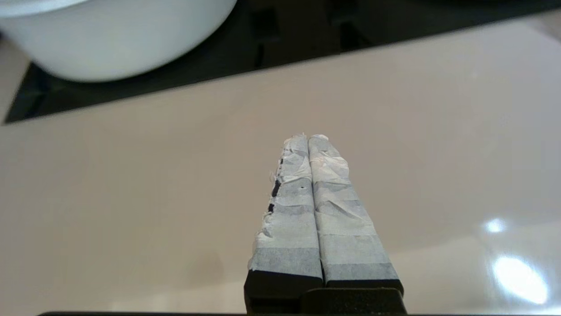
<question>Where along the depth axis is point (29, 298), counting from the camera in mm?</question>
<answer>246 millimetres.</answer>
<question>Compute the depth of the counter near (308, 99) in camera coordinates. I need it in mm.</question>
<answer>325 millimetres.</answer>
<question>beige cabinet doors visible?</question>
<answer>No.</answer>
